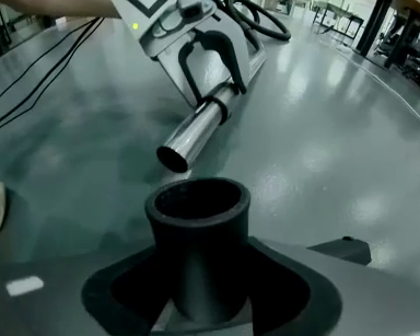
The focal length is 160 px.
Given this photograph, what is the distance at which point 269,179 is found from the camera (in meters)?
0.23

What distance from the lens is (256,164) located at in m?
0.24

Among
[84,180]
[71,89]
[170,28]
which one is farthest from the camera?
[71,89]

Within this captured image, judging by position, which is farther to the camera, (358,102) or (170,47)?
(358,102)

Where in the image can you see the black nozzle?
(197, 240)

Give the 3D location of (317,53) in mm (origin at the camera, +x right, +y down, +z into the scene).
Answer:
(568, -592, 652)

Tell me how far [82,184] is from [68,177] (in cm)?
3.3

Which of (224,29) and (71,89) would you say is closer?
(224,29)

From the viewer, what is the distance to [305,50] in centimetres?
64.6

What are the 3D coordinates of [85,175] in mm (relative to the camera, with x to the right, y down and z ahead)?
(-183, 14, 212)

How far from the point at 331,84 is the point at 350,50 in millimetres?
1276

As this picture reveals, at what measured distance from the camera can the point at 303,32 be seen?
105.5 cm

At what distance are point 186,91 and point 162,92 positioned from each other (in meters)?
0.15

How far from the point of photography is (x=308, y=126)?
0.30 metres

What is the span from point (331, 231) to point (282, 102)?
28.4 cm

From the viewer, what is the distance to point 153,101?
30.9 cm

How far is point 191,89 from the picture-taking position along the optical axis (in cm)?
20.8

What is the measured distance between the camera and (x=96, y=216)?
0.598 feet
